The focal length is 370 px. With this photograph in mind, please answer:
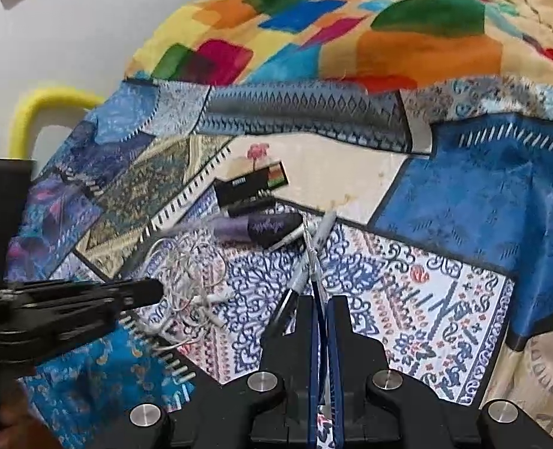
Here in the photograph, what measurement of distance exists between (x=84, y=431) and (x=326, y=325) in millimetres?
357

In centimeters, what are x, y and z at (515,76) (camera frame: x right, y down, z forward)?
(24.6, -15.6, 30.5)

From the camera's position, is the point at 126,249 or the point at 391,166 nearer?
the point at 391,166

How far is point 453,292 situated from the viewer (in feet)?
0.777

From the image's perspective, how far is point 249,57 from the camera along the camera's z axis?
24.87 inches

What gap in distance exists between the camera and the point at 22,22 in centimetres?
92.6

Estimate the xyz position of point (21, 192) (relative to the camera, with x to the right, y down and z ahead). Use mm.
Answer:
(-126, -15, 150)

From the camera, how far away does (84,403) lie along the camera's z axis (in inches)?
12.15

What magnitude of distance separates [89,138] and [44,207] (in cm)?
22.1

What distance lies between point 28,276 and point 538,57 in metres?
0.709

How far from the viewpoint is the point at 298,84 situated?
47.6 centimetres

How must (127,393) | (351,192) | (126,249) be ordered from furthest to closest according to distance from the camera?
(126,249) → (351,192) → (127,393)

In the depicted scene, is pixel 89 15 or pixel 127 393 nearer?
pixel 127 393

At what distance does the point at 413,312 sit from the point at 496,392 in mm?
83

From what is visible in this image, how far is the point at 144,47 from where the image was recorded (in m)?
0.781

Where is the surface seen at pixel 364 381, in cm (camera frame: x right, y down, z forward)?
(2.0, 3.8, 8.1)

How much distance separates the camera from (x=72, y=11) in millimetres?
1074

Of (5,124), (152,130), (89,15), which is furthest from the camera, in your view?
(89,15)

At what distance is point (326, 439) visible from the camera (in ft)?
0.668

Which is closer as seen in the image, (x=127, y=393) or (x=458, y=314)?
(x=458, y=314)

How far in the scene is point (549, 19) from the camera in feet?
1.626

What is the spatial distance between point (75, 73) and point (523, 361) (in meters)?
1.509

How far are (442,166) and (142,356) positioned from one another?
0.318m
